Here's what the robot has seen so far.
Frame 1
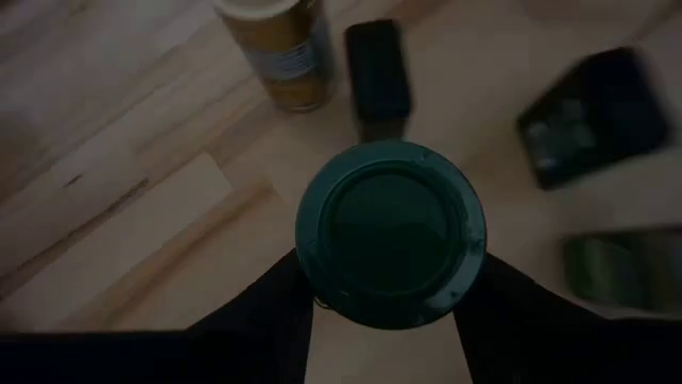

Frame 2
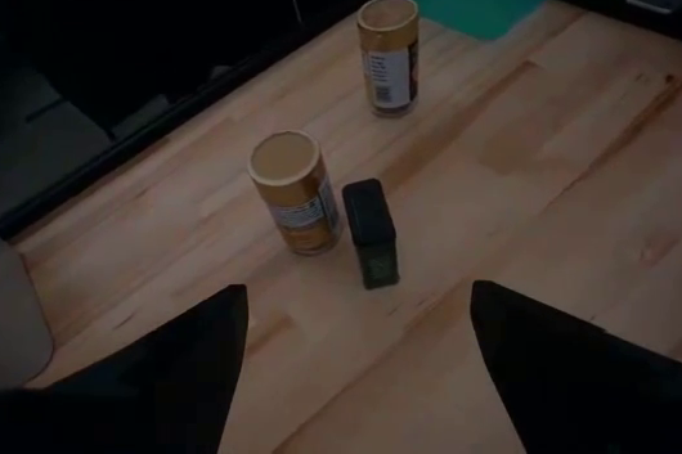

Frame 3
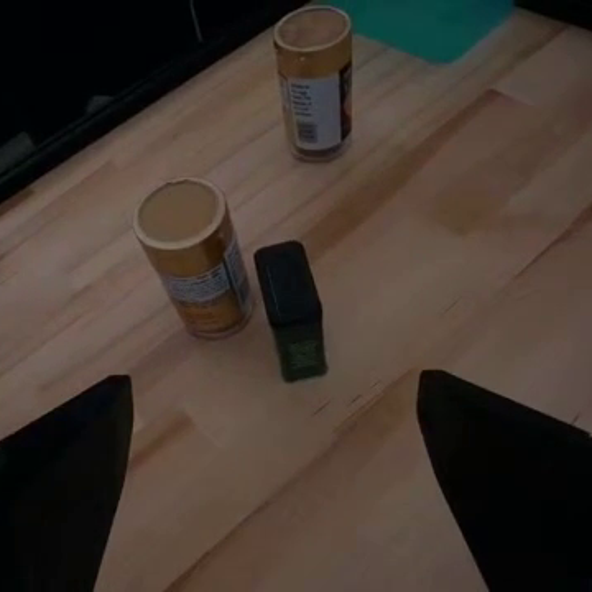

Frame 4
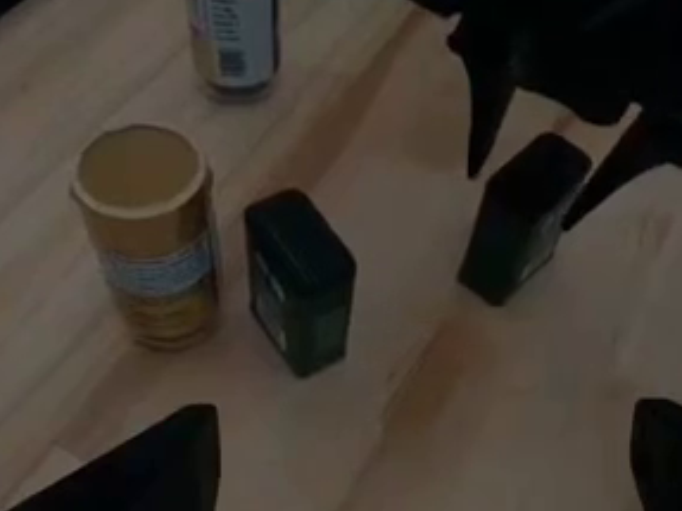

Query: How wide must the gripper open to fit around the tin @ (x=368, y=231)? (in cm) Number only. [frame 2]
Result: 3.2
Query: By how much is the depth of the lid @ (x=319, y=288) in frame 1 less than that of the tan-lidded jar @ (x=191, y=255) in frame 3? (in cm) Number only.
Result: 23.4
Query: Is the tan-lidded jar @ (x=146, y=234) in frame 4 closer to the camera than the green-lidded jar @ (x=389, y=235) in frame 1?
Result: No.
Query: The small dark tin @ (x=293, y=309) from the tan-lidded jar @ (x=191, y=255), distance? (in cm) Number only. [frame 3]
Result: 6.7
